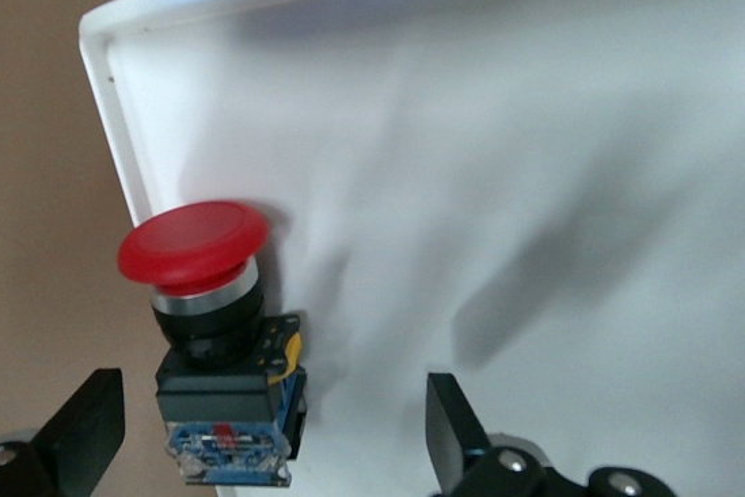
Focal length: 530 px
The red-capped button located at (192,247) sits 6.0cm from the gripper's fingertips.
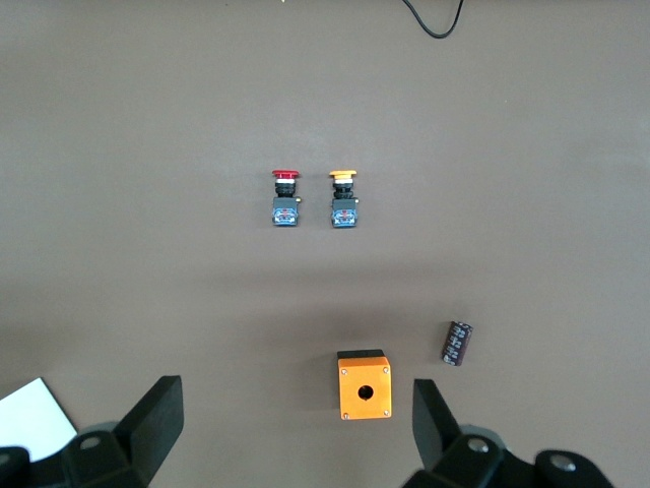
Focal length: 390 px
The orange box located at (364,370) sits 40.8cm from the gripper's fingertips.
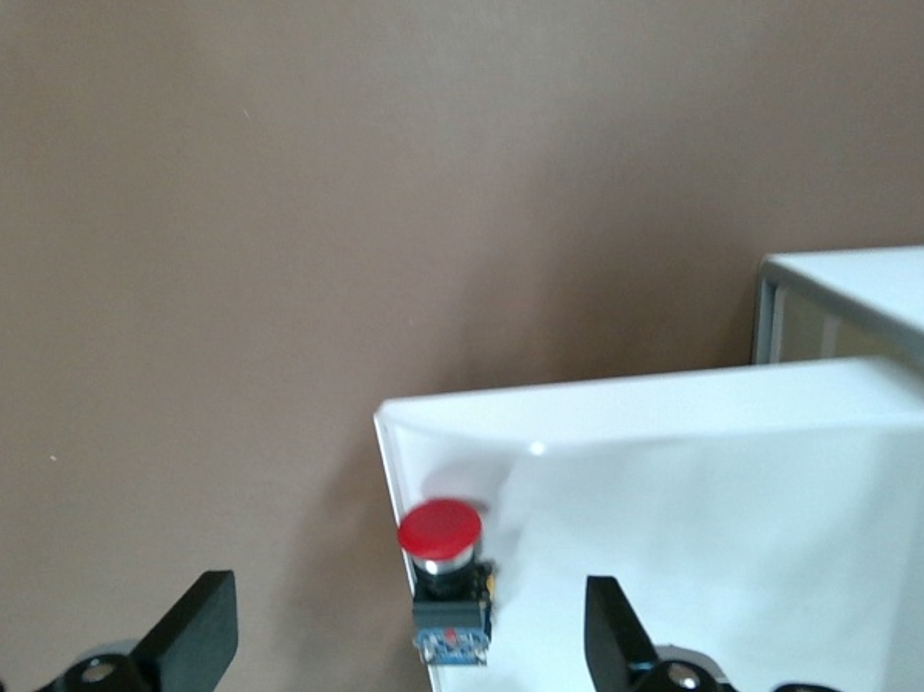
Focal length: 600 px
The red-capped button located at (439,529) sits 10.1cm from the gripper's fingertips.
